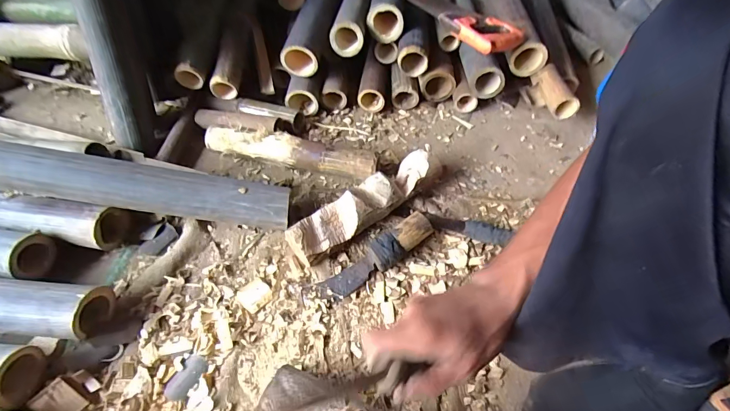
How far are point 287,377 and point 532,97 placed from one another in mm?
752

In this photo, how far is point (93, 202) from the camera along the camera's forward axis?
59.1cm

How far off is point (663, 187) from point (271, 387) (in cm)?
42.1

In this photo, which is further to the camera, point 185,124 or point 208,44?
point 208,44

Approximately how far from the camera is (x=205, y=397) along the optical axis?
48.1 centimetres

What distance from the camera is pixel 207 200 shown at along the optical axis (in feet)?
1.94

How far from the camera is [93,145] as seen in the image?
69.0 cm

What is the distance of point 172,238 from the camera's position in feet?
2.07

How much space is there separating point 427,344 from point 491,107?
0.67 meters

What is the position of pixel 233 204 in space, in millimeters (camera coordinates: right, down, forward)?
(-209, -2, 598)

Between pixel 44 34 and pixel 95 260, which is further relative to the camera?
pixel 44 34

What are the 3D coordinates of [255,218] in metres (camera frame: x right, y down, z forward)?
(-0.176, 0.021, 0.608)

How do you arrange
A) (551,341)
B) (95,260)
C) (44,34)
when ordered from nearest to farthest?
(551,341) < (95,260) < (44,34)

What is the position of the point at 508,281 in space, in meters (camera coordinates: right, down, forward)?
(0.138, 0.073, 0.365)

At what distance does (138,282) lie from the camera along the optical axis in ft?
1.90

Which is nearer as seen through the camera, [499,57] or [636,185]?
[636,185]

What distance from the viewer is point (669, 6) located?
0.726ft

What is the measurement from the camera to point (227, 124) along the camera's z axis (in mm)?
769

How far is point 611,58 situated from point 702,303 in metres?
0.80

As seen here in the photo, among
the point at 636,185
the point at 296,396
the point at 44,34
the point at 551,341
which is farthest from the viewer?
the point at 44,34

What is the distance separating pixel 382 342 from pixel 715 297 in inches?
9.51

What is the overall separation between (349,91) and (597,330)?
2.238 feet

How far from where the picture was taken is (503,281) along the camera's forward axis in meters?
0.37
